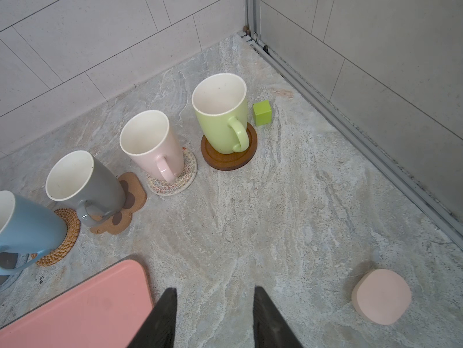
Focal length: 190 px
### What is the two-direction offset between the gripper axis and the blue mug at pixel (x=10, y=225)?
0.294m left and 0.087m down

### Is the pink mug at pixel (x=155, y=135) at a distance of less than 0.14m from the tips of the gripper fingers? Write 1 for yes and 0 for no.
0

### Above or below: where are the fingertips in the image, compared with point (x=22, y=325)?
above

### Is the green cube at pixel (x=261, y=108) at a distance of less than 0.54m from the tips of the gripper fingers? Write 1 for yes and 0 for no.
1

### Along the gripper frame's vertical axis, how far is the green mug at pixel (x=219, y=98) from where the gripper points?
0.062m up

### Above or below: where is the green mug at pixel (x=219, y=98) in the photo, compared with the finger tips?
above

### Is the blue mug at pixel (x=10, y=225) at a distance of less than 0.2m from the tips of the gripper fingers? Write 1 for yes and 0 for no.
0

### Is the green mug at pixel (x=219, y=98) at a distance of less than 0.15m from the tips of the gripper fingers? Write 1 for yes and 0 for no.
0

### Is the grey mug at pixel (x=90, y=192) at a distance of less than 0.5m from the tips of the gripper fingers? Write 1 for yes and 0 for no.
1

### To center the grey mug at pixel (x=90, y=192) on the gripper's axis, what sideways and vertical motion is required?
0.181m left and 0.050m down

